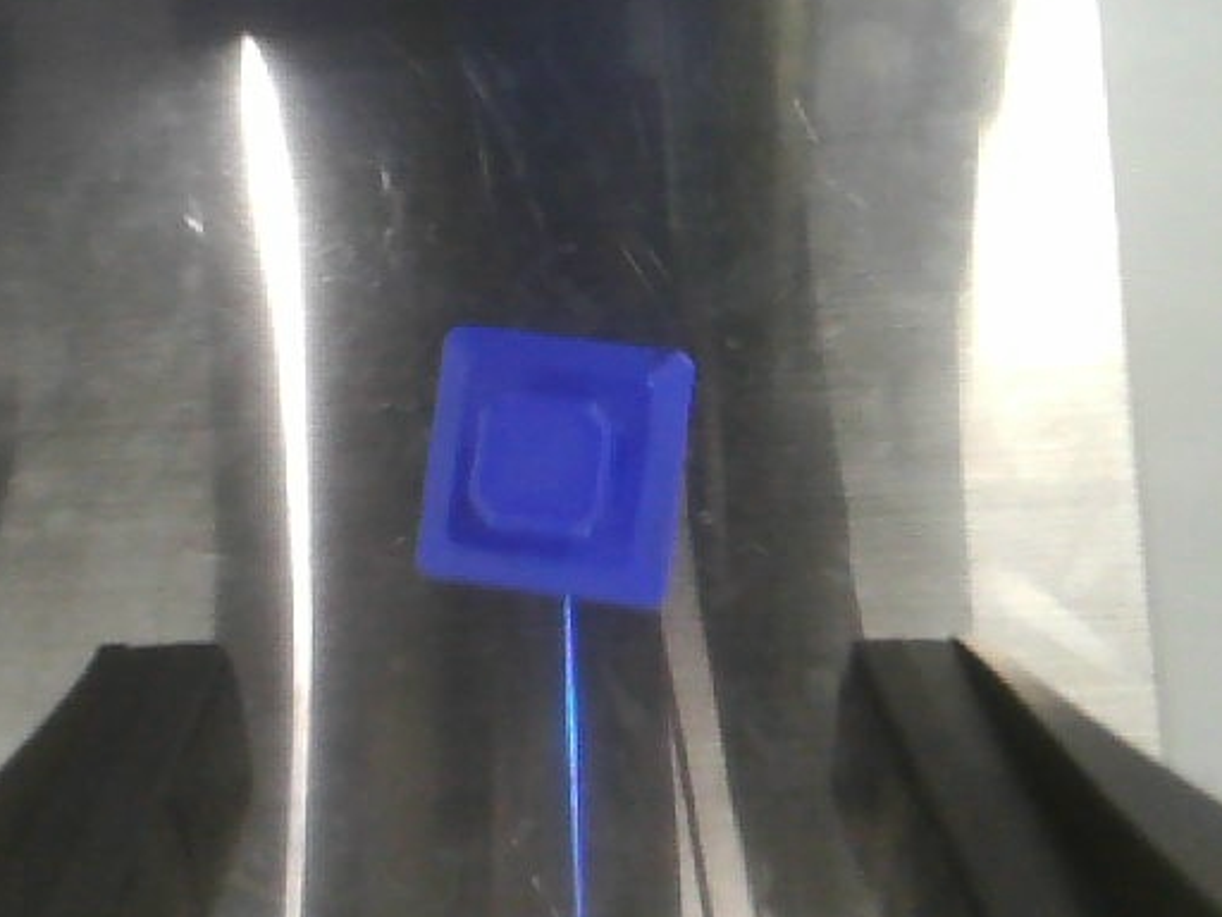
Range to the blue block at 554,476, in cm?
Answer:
21.1 cm
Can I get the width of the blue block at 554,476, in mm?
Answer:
46 mm
